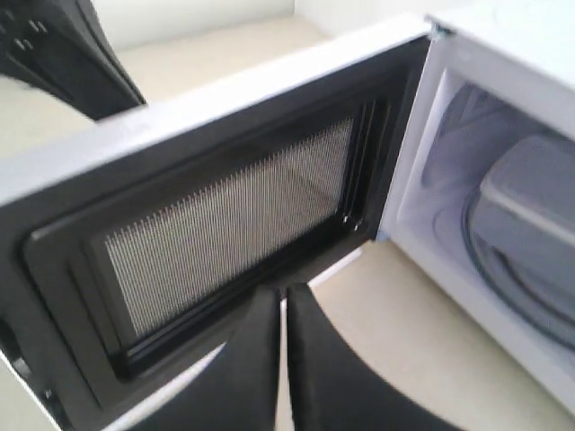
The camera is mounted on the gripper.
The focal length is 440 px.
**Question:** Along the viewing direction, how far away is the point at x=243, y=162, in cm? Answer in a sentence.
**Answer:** In camera coordinates, the point at x=243, y=162 has a depth of 32.7 cm.

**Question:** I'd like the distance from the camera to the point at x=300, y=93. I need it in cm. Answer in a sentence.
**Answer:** The camera is separated from the point at x=300, y=93 by 30.6 cm.

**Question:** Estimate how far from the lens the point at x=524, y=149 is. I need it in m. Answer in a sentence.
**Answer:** The point at x=524, y=149 has a depth from the camera of 0.452 m.

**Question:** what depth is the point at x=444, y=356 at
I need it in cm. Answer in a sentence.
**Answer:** The range from the camera to the point at x=444, y=356 is 42.4 cm.

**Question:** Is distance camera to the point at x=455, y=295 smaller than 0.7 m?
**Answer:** yes

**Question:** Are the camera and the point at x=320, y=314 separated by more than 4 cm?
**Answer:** yes

